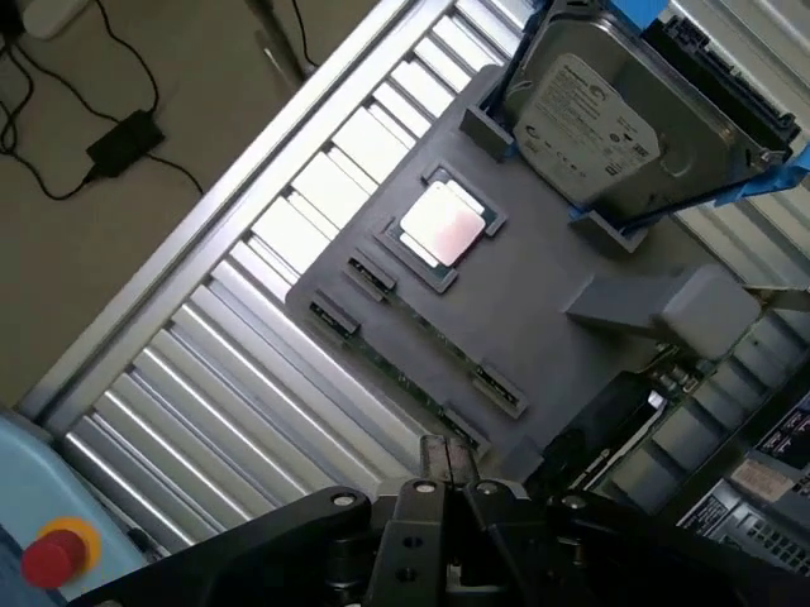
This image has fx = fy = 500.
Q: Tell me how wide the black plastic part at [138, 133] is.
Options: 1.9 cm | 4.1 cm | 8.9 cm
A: 8.9 cm
